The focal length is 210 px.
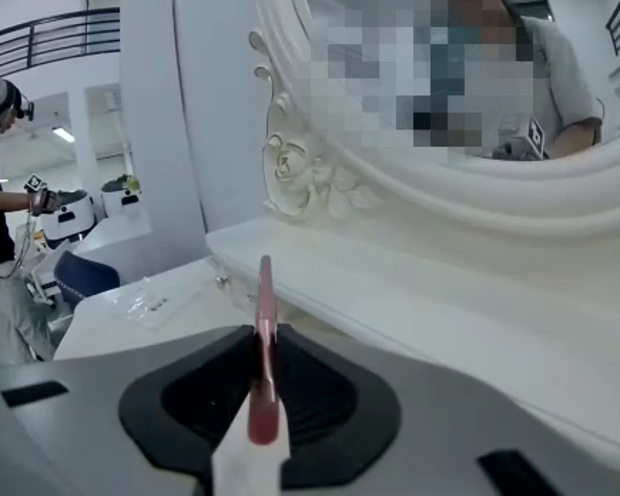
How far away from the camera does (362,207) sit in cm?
25.2

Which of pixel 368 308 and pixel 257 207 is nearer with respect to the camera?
pixel 368 308

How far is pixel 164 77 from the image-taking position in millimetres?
595

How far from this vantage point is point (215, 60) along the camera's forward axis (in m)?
0.41

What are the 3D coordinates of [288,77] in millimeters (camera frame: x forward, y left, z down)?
(230, 20, -221)

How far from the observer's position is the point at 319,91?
21.5 cm

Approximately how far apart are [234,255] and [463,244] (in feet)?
0.84

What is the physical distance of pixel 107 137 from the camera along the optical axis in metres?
2.36

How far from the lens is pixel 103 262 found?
0.63m

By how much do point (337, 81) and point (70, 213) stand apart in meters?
2.38

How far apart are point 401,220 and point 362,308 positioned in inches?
4.32

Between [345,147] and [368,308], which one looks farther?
[345,147]

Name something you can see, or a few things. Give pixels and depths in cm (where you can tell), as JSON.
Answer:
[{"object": "pink stick", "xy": [264, 287]}, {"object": "raised shelf", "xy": [425, 302], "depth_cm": 16.2}]

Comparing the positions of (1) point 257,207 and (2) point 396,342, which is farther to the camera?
(1) point 257,207

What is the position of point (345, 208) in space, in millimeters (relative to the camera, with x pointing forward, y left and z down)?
(270, -45, -49)

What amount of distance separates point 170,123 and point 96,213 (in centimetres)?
200.9

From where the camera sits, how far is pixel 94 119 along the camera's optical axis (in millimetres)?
2047

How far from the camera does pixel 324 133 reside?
0.760 feet
